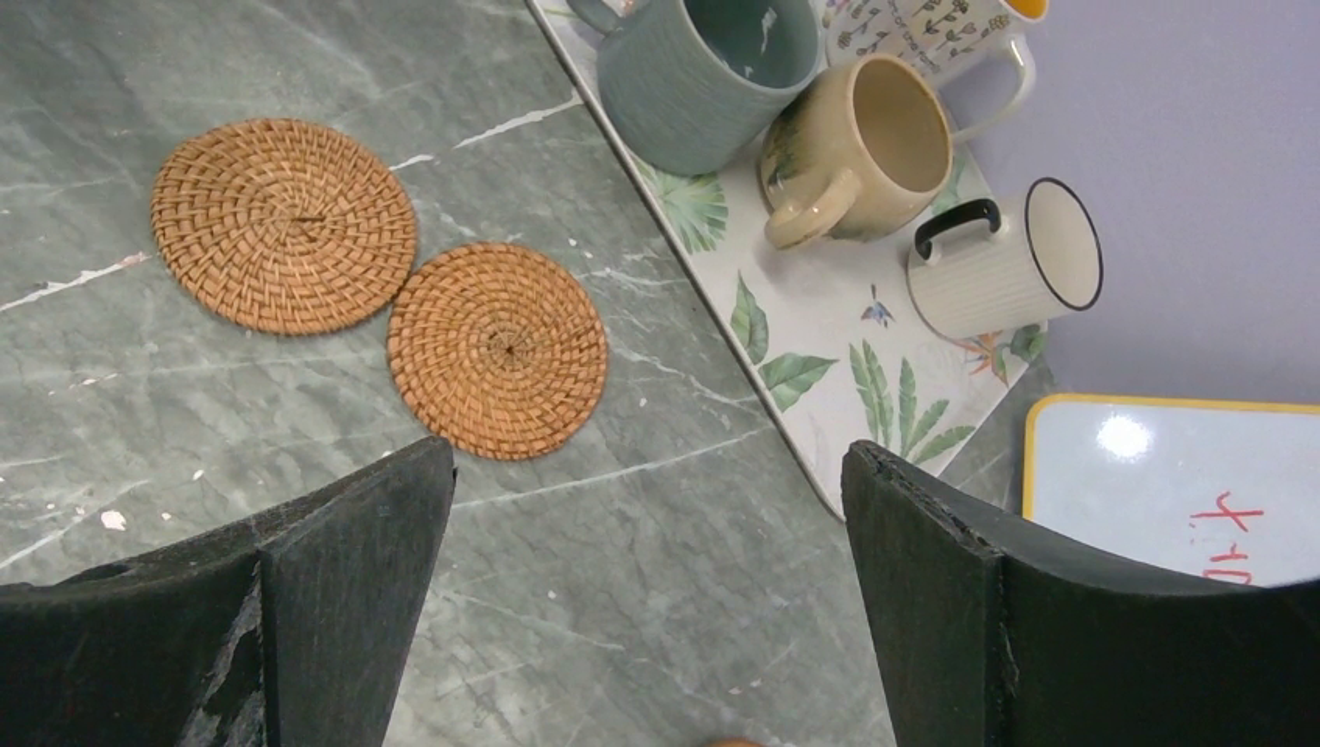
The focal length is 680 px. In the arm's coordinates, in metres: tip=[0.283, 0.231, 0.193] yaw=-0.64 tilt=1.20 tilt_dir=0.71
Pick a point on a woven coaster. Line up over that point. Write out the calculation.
Woven coaster: pixel (282, 209)
Where the gripper would land: (457, 506)
Error right in the image ≈ -0.087 m
Error up in the image ≈ 0.120 m
Image right, in the arm's axes = (cos(yaw), sin(yaw)) = (cos(-0.64), sin(-0.64)) = (0.802, -0.597)
Image up, in the arm's axes = (-sin(yaw), cos(yaw)) = (0.597, 0.802)
Move = error right × image right + error up × image up = -0.087 × (0.802, -0.597) + 0.120 × (0.597, 0.802) = (0.002, 0.148) m
New position = tip + move = (0.283, 0.231) + (0.002, 0.148) = (0.285, 0.379) m
Length of the move = √(0.002² + 0.148²) = 0.148 m
Lined up before moving (within 0.02 m)? 0.148 ≥ 0.02, so no
